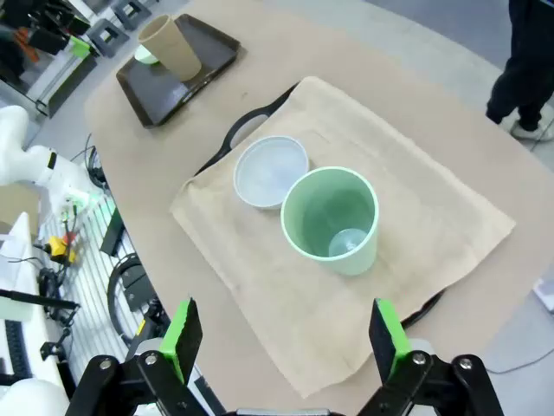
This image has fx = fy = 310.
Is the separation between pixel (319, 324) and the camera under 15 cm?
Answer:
Nope.
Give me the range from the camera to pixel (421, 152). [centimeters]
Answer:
Roughly 42 cm.
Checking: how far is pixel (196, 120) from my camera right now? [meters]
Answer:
0.57 m, roughly.
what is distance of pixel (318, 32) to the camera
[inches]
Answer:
It's roughly 23 in from the lens.
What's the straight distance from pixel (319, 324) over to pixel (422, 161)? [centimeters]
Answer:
roughly 26 cm
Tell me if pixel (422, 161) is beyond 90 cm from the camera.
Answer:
Nope.
